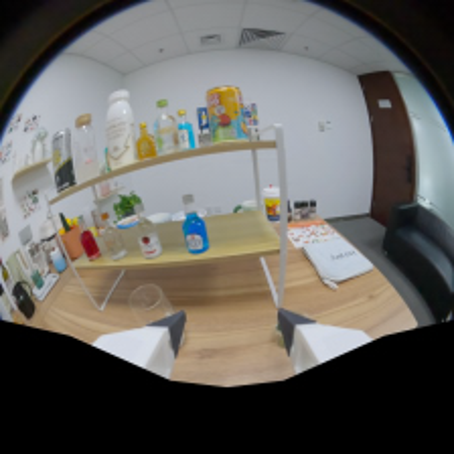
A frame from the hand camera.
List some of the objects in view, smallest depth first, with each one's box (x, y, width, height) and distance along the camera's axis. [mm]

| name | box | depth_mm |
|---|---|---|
| yellow beverage can | [207, 85, 40, 59] | 202 |
| white plastic bottle | [105, 89, 33, 81] | 209 |
| clear glass bottle | [154, 99, 26, 57] | 219 |
| clear glass cup | [128, 284, 46, 44] | 279 |
| blue liquid bottle | [182, 195, 27, 58] | 283 |
| clear glass bottle | [101, 213, 27, 46] | 291 |
| clear glass bottle | [134, 205, 28, 54] | 292 |
| small red bottle | [79, 217, 22, 44] | 304 |
| blue liquid bottle | [178, 109, 17, 41] | 317 |
| small amber bottle | [138, 122, 18, 38] | 326 |
| two-tier wooden shelf rack | [47, 124, 241, 186] | 351 |
| white drawstring bag | [302, 237, 71, 53] | 432 |
| green potted plant | [114, 191, 28, 30] | 1365 |

